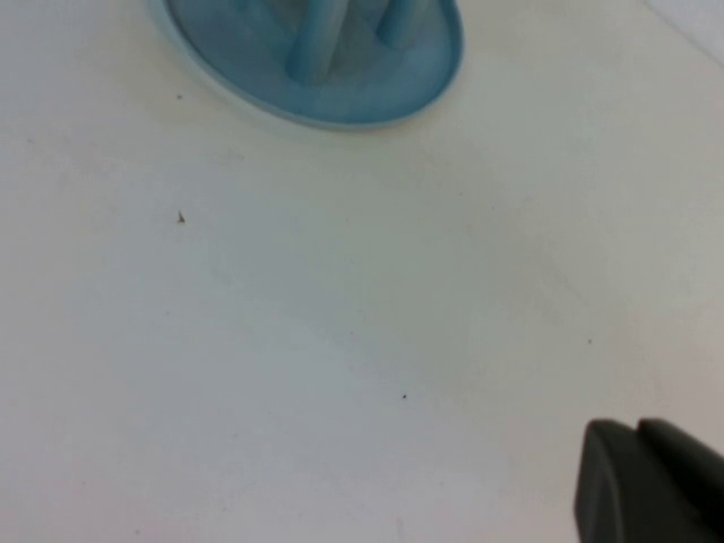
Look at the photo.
Question: In terms of distance to the camera, which is greater: the stand at 339,91 or point 67,157? Reply in plain English.
Answer: Farther: the stand at 339,91

Question: At what distance from the camera does point 494,386 appear? Reply in plain English.
Answer: Around 35.4 centimetres.

Question: Work out whether point 128,187 or point 551,36 is the more distant one. Reply in plain English.
Answer: point 551,36

Question: What distance is point 472,327 from the camera at? Reply in plain English.
Answer: Roughly 36.5 centimetres.

